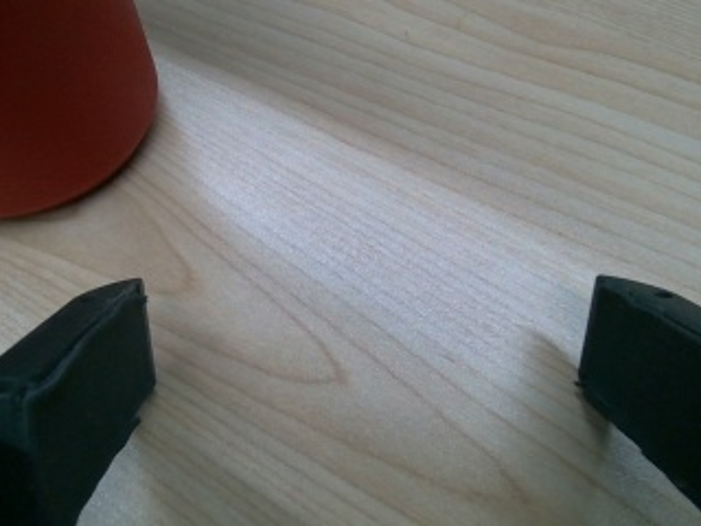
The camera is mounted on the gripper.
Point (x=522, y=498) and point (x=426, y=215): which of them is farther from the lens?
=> point (x=426, y=215)
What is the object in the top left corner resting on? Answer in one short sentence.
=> It is resting on a pale surface with a wood grain.
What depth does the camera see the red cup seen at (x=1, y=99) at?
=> 8.5 cm
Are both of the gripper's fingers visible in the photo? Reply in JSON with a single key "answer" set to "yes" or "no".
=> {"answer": "yes"}
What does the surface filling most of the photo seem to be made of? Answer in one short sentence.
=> It seems to be made of light-coloured wood or a wood-look laminate.
